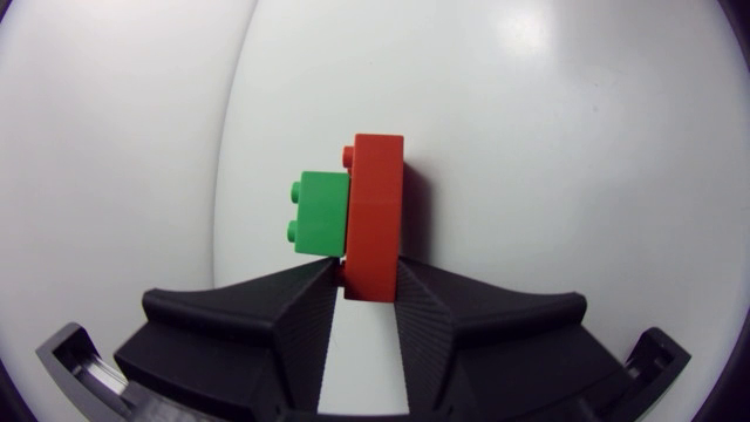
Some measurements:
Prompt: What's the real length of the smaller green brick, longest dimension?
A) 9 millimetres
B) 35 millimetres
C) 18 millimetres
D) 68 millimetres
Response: B

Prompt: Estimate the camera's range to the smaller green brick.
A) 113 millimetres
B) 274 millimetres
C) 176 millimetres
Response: A

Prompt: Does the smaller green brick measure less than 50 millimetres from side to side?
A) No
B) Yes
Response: B

